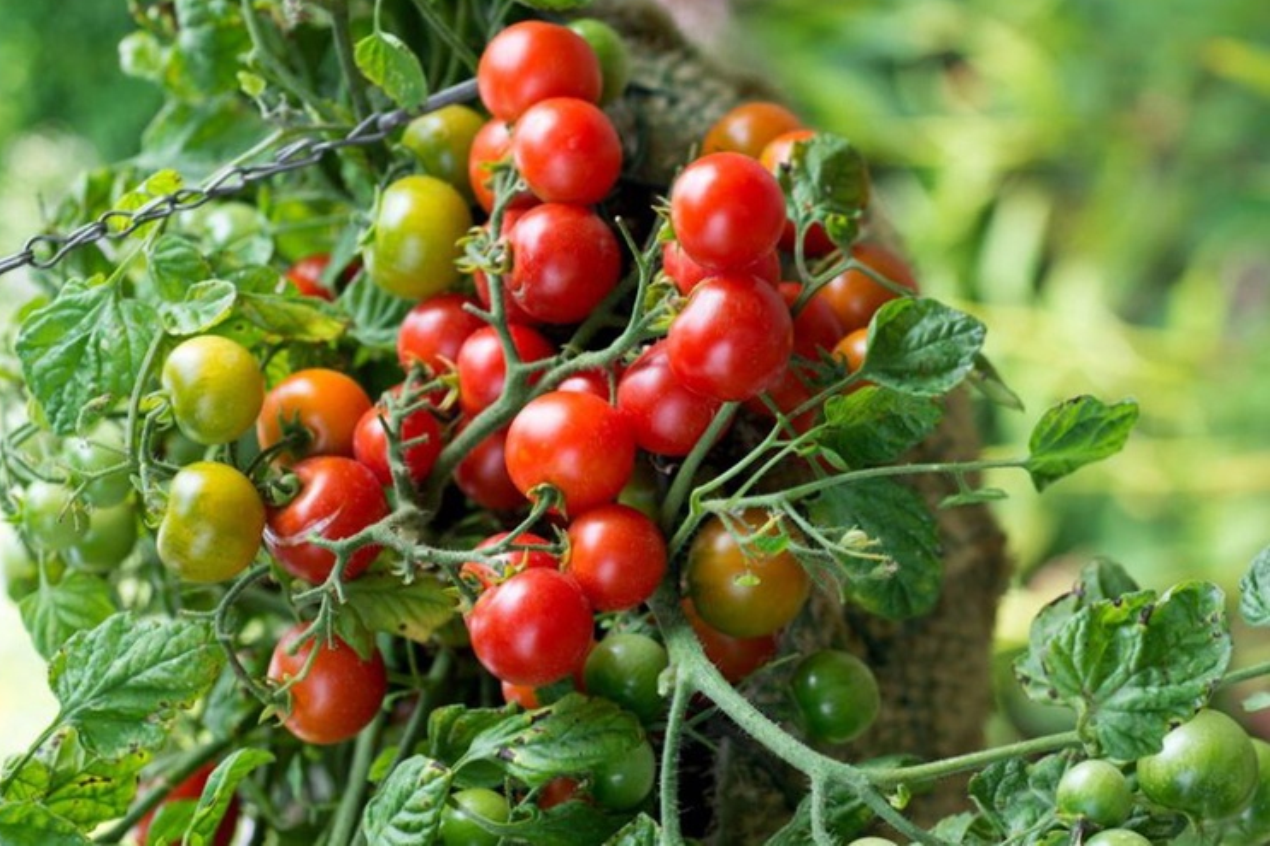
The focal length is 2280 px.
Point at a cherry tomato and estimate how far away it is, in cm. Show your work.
Position in the image: (730, 339)
Opposite edges: (689, 388), (773, 287)
Span in pixels = √((773 - 689)² + (388 - 287)²) = 131 px
True span ≈ 2.7 cm
Depth = focal length · true span / span in pixels = 2280 · 2.7 / 131 = 47.0 cm
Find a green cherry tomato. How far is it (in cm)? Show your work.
Position in the image: (417, 236)
Opposite edges: (402, 296), (433, 178)
Span in pixels = √((433 - 402)² + (296 - 178)²) = 122 px
True span ≈ 2.9 cm
Depth = focal length · true span / span in pixels = 2280 · 2.9 / 122 = 54.2 cm
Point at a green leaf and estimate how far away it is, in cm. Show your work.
Position in the image: (1139, 665)
Opposite edges: (1075, 708), (1222, 609)
Span in pixels = √((1222 - 1075)² + (708 - 609)²) = 177 px
True span ≈ 3.6 cm
Depth = focal length · true span / span in pixels = 2280 · 3.6 / 177 = 46.4 cm
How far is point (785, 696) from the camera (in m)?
0.541
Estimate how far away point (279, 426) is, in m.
0.532
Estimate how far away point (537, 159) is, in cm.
51.6
